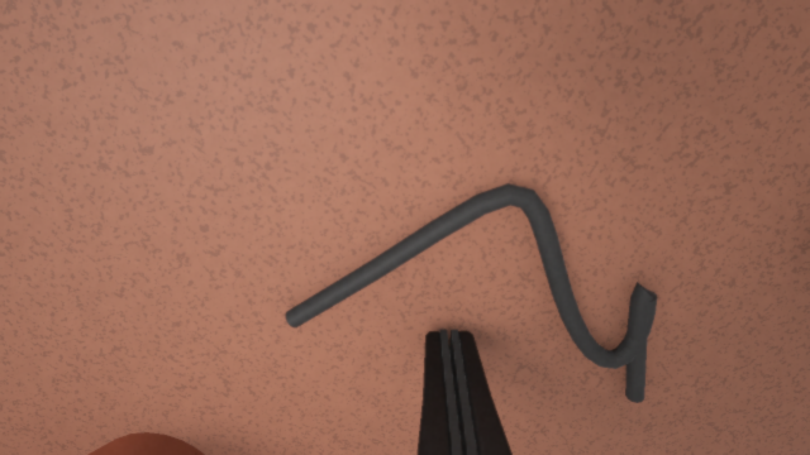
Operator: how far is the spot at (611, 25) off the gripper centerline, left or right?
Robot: Right: 26 millimeters.
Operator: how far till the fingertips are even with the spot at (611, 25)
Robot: 5 millimeters.
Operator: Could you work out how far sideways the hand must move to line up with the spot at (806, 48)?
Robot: Right: 62 millimeters.
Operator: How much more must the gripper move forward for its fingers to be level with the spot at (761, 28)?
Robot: 5 millimeters.
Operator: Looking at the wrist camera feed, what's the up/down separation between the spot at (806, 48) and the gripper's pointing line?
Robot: Up: 67 millimeters.
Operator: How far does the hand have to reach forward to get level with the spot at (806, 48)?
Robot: 5 millimeters.
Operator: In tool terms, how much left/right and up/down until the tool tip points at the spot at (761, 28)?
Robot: Right: 52 millimeters, up: 70 millimeters.
